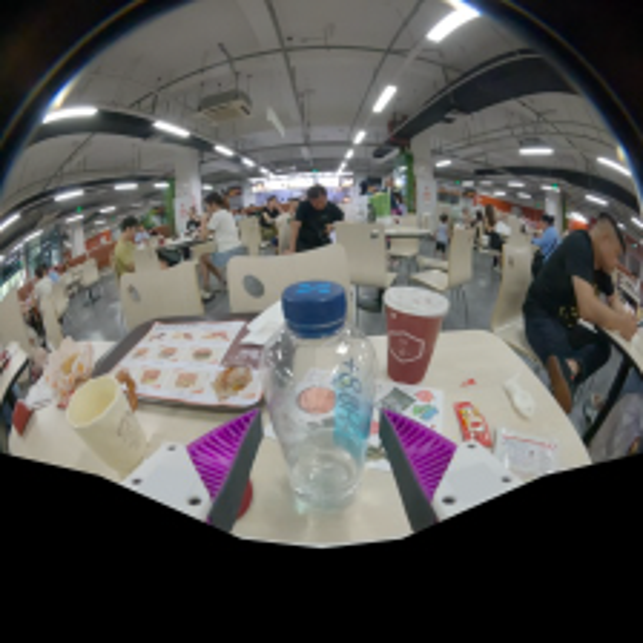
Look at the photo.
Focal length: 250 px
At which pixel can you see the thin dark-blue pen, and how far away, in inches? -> No thin dark-blue pen in view, so I can't say.
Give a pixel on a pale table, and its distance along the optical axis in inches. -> 460,368, 14.5 inches
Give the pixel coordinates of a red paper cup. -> 414,331
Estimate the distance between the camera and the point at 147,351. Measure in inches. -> 17.0 inches.
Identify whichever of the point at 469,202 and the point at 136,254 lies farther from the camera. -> The point at 469,202.
